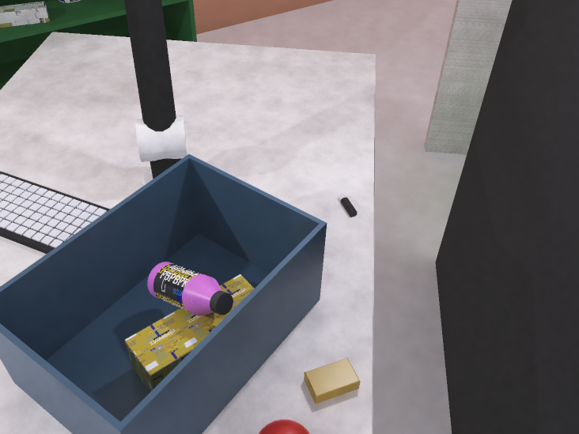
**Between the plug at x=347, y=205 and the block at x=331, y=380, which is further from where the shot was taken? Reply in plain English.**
Looks like the plug.

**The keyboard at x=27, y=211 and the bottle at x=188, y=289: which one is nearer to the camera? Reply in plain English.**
It looks like the bottle is nearer.

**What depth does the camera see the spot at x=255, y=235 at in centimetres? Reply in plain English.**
91.4cm from the camera.

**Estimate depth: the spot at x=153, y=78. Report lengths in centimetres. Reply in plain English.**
94.5cm from the camera.

